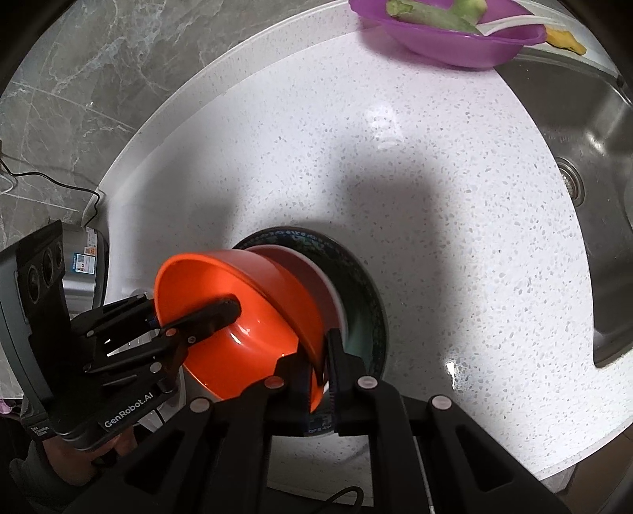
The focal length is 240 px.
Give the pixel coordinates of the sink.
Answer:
[585, 197]

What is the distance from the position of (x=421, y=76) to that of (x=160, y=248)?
410 millimetres

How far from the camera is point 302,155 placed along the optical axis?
213mm

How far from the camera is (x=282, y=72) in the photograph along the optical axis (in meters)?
0.24

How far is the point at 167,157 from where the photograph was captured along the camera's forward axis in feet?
1.06

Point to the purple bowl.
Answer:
[454,40]

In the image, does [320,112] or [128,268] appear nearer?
[320,112]

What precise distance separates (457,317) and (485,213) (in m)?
0.08

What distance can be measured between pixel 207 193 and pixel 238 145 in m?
0.07

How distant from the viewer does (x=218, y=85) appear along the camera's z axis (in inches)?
10.47

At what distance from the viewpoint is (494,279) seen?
0.14 meters

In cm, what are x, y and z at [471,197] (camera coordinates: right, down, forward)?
(12.4, -4.7, 14.9)

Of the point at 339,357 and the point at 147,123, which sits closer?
the point at 339,357

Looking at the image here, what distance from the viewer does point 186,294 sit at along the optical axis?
0.14m

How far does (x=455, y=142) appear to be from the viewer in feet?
0.51

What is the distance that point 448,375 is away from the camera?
14.0 centimetres

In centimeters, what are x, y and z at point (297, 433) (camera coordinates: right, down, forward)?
(-0.6, 6.0, 6.3)

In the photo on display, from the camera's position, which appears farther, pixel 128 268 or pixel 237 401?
pixel 128 268

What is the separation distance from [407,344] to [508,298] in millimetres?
89
